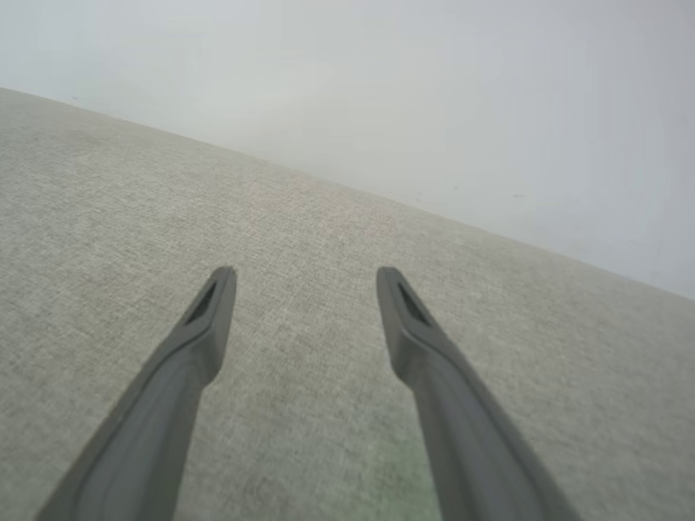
The surface at (25, 382) appears at a camera distance of 9.5 cm.
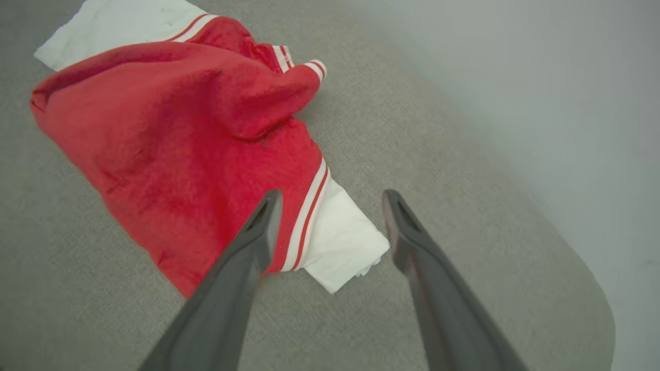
The surface at (495, 45) appears at a camera distance of 41.0 cm.
